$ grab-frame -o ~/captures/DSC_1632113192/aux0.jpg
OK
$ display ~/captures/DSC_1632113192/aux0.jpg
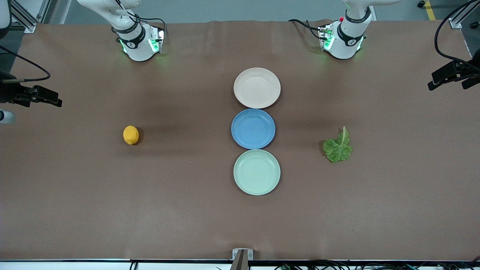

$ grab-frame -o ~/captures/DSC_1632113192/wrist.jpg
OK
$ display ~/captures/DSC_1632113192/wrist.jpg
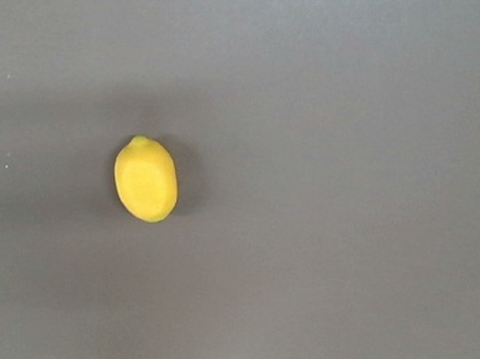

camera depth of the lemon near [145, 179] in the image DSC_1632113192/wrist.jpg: 52.3 centimeters
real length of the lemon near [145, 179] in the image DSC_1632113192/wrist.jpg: 9.1 centimeters
